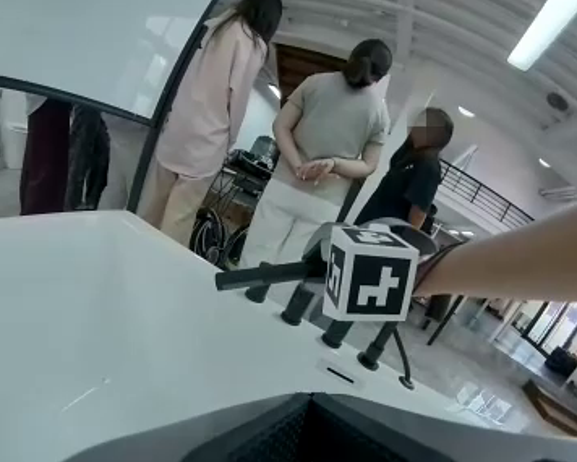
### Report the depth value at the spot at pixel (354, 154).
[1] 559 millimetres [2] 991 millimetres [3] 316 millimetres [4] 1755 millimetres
2

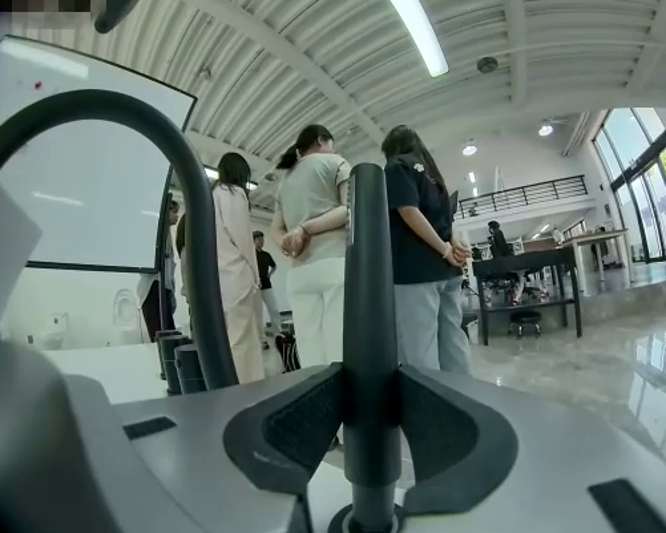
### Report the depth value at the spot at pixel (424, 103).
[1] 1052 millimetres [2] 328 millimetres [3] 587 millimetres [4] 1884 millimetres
4

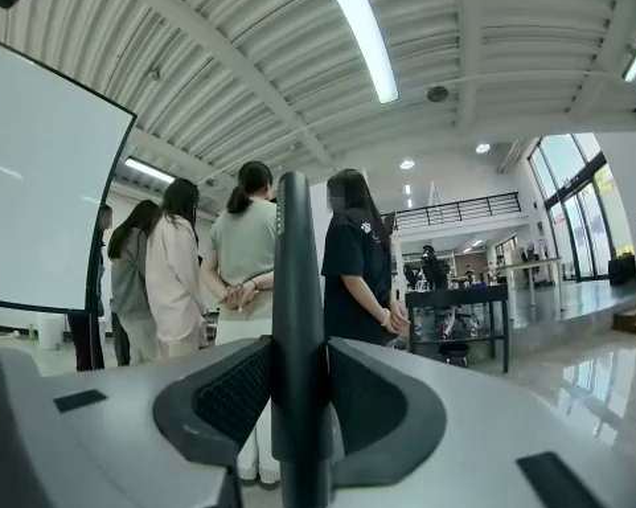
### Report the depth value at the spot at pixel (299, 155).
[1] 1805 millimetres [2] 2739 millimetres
2

